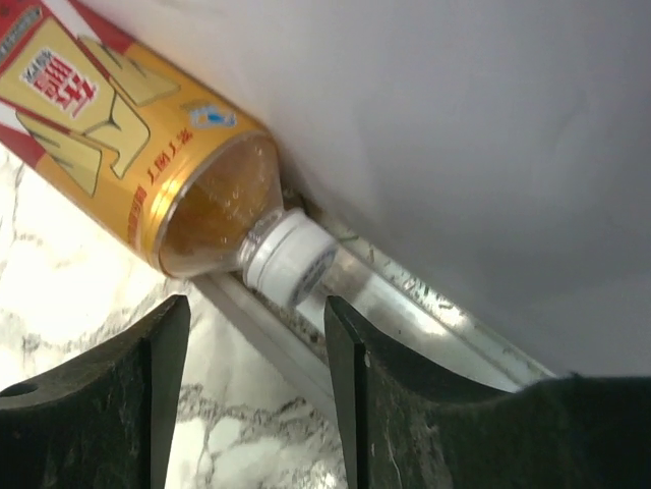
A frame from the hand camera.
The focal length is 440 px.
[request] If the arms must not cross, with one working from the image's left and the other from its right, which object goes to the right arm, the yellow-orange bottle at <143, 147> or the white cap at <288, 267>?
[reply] the white cap
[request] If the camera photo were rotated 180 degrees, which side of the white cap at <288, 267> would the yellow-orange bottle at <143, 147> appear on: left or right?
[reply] right
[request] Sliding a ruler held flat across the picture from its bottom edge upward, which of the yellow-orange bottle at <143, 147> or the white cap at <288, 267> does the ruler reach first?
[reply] the white cap
